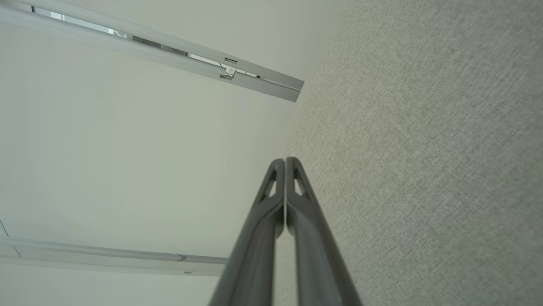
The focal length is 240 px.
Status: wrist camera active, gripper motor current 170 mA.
Which has the larger distance to the camera, the point at (111, 142) or point (405, 203)?
Answer: the point at (111, 142)
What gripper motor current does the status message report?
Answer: 170 mA
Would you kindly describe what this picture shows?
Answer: The picture shows the two grey fingers of a gripper close together, with a textured grey surface on the right and smooth, pale panels with metallic-looking strips on the left.
Measure point (477, 70) to the point at (111, 142), straight line. [millimetres]
Answer: 934 millimetres
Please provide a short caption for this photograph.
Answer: A grey two-fingered gripper is held in front of a speckled grey surface and a pale panelled area.
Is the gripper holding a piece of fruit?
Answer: No, the gripper is not holding any fruit.
